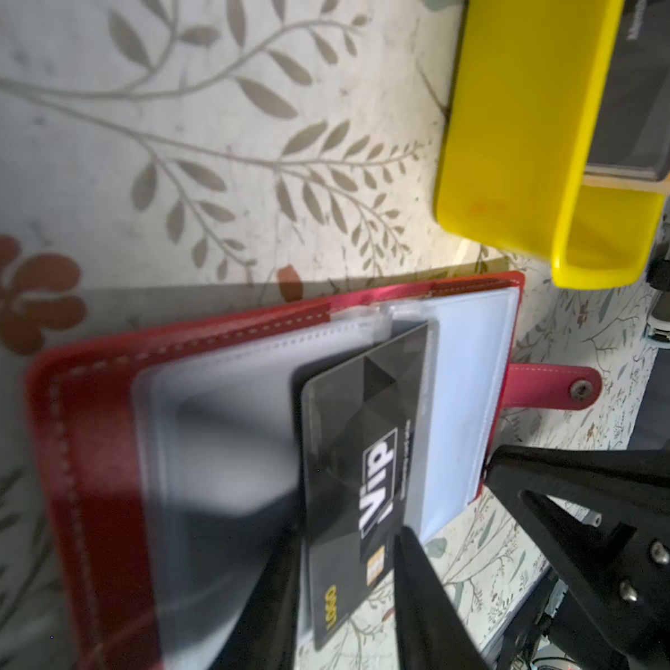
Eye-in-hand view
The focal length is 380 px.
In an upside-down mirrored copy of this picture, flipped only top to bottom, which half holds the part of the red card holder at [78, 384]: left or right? left
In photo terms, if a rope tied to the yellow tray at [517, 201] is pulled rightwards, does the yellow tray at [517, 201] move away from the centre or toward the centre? away from the centre
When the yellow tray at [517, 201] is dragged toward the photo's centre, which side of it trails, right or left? right
